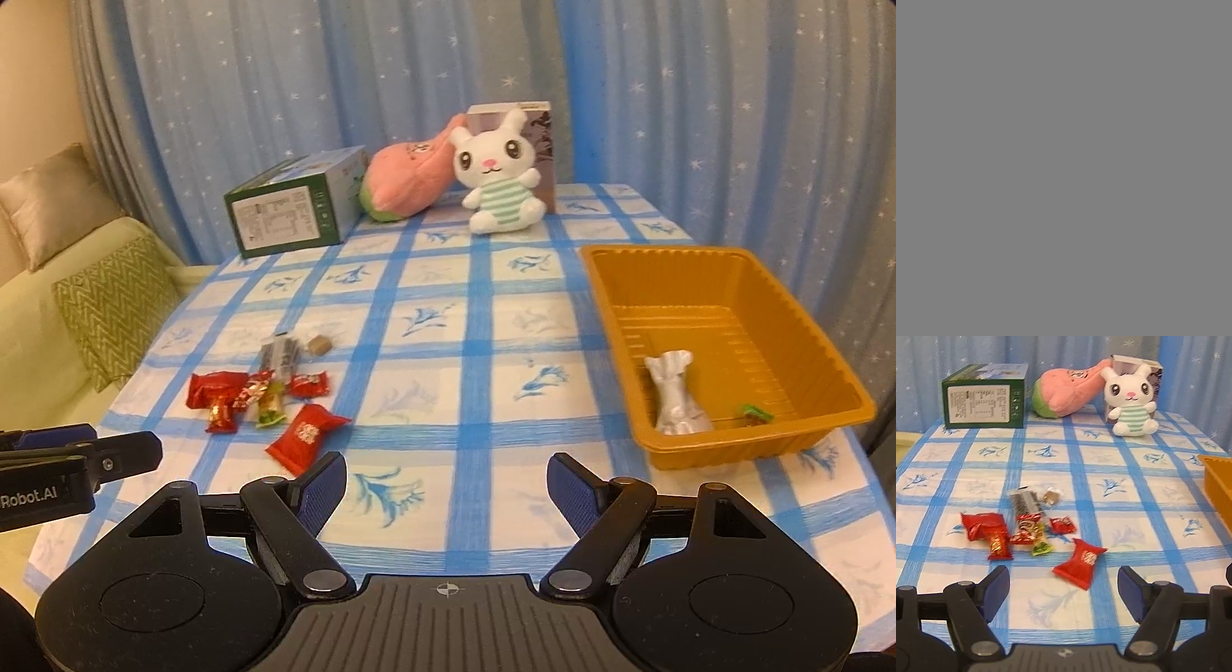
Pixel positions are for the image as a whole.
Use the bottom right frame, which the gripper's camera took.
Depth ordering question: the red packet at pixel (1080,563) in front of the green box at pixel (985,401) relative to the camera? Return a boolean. True
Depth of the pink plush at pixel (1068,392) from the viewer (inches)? Somewhere near 26.0 in.
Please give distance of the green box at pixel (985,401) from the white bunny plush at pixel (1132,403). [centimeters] 35.5 cm or so.
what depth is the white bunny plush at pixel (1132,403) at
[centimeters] It's roughly 61.5 cm from the lens.
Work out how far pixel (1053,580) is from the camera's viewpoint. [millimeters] Close to 319 mm.
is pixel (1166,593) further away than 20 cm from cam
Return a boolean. False
